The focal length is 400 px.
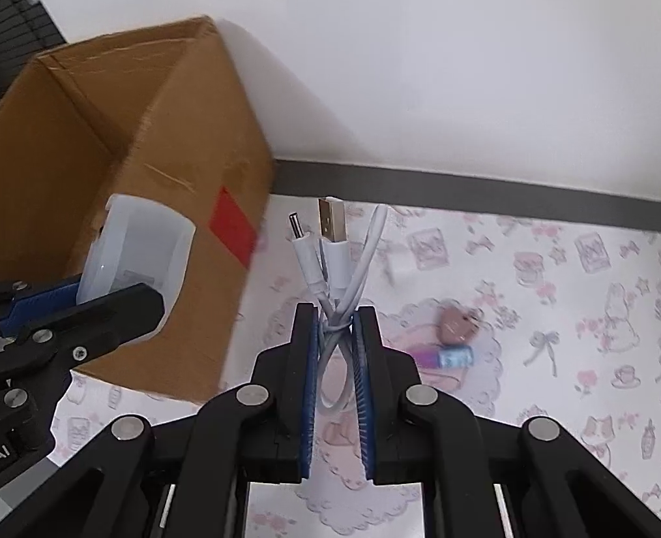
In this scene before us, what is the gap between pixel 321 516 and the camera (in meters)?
0.323

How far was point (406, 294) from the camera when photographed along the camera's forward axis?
0.395 metres

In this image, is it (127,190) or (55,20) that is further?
(55,20)

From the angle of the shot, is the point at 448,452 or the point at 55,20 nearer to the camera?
the point at 448,452

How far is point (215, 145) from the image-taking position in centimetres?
32.1

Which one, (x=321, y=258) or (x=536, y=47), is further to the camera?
(x=536, y=47)

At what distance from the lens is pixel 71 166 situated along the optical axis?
0.447 meters

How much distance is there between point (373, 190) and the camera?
44.7 cm

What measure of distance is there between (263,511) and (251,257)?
0.267m

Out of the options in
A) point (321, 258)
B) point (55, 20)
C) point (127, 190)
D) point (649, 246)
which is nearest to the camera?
point (321, 258)

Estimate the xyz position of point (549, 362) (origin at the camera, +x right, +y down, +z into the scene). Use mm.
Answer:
(210, 96, 342)

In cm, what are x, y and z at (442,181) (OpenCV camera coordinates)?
(12.7, -9.7, 43.7)

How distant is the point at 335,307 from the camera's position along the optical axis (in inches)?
5.10

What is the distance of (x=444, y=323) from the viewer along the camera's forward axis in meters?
0.358

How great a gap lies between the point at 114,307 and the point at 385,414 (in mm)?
96

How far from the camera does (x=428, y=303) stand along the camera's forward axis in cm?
38.7

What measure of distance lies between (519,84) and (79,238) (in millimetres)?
560

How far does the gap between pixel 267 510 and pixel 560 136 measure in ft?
1.515

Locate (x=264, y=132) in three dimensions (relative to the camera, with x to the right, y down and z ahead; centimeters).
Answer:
(-7.7, -15.6, 44.3)

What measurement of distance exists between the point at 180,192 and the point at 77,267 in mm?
293

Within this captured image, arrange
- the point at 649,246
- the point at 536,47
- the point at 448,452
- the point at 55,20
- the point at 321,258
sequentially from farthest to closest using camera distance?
the point at 649,246 → the point at 55,20 → the point at 536,47 → the point at 321,258 → the point at 448,452

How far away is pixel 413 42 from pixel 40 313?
0.317 meters

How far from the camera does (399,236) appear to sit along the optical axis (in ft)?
1.379
